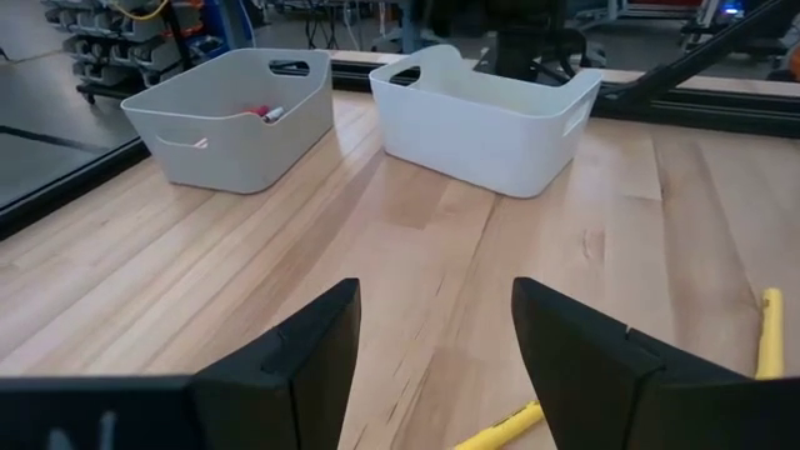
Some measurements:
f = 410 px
<question>Quick check: fingertips to the yellow marker at (515, 424), along the approach axis, how far?</question>
<answer>62 millimetres</answer>
<question>Could you tell me how far to the left or right the yellow marker at (515, 424) is from the fingers?</question>
<answer>Right by 47 millimetres</answer>
